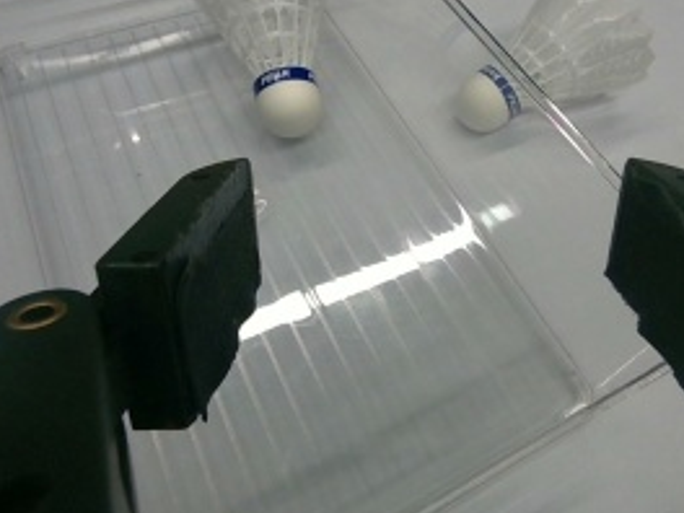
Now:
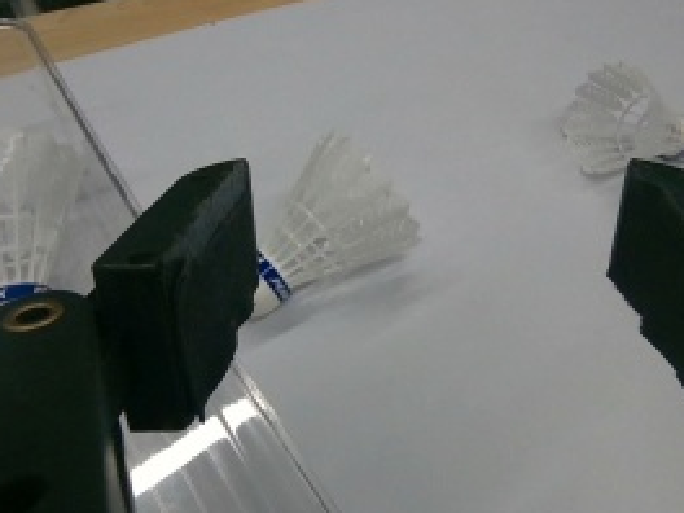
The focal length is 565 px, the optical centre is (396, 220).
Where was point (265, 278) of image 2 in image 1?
[503, 93]
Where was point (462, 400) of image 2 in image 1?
hidden
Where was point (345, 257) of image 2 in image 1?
[578, 82]
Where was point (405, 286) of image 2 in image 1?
[617, 124]
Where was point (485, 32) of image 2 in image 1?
out of view
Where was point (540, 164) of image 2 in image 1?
out of view
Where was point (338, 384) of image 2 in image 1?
[562, 197]
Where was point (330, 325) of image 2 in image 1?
[550, 148]
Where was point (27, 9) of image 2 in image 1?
out of view
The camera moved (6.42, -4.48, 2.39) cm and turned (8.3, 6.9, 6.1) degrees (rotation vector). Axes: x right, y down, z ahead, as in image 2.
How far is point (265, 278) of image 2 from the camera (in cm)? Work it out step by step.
In image 1: (503, 93)
Lens distortion: small
Without the rotation = (503, 93) rotated by (-8.3, -6.9, -6.1) degrees = (423, 171)
Disparity in x = 423 - 265 = 158 px
Pixels from centre = 423 - 396 = 27 px
Depth = (focal length × move right - pixels from centre × move ahead) / disparity = (565 × 6.42 - 27 × 2.39) / 158 = (3627.3 - 64.53) / 158 = 3562.77 / 158 = 22.5 cm
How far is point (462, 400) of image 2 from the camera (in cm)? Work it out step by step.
In image 1: hidden, so can't triangulate
Estimated depth ≈ 22.2 cm
